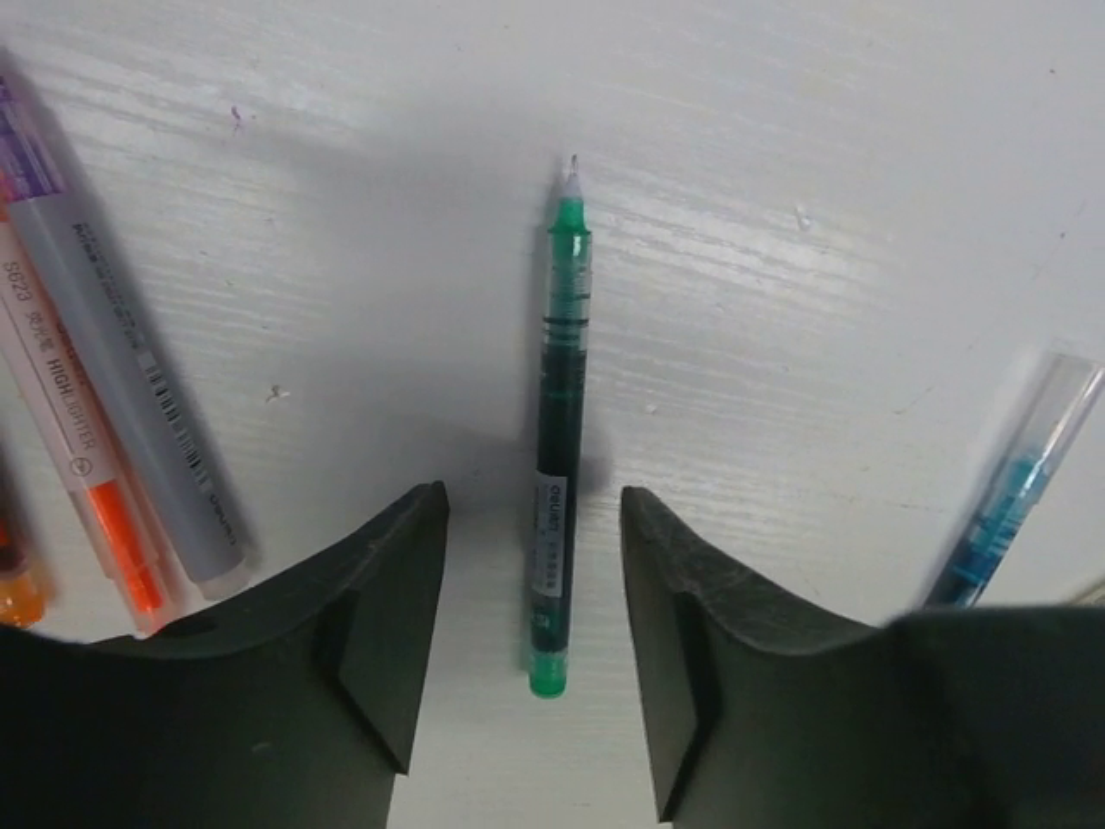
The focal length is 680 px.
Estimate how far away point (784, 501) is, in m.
0.170
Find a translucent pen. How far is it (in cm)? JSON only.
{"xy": [1067, 392], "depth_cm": 18.0}
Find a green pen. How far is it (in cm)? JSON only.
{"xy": [565, 320], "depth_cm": 13.8}
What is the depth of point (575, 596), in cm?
16.5
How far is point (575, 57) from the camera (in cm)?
12.9
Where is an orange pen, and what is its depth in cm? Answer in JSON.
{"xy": [37, 346], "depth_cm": 12.1}
